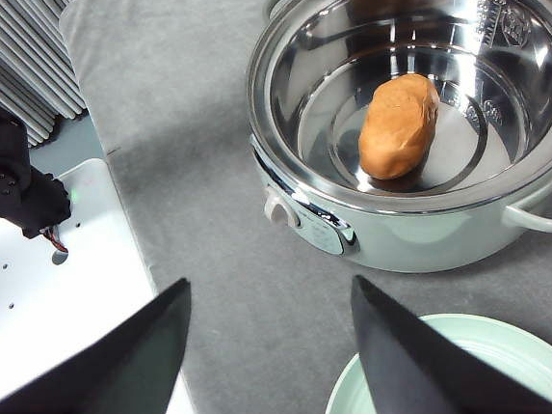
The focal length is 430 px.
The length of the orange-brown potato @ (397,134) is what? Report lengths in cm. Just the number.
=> 8.8
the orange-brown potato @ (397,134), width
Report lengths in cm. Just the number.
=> 5.5
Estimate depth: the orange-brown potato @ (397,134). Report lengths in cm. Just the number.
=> 32.9
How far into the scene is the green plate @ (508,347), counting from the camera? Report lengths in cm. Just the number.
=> 32.4
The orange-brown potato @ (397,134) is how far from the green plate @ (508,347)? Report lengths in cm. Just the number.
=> 17.8
